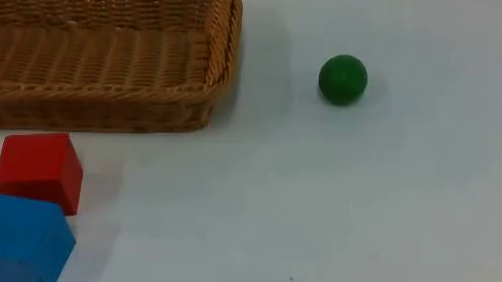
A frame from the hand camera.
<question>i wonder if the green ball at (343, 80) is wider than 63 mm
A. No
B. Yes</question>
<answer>A</answer>
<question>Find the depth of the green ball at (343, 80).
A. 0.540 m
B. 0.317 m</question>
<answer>A</answer>
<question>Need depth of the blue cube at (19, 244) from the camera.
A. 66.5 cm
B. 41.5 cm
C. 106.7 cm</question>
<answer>B</answer>
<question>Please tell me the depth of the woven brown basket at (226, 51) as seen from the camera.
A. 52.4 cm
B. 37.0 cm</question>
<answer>A</answer>
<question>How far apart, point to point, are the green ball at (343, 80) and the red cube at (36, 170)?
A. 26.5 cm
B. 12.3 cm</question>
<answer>A</answer>
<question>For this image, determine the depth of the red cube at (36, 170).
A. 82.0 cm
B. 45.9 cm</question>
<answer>B</answer>
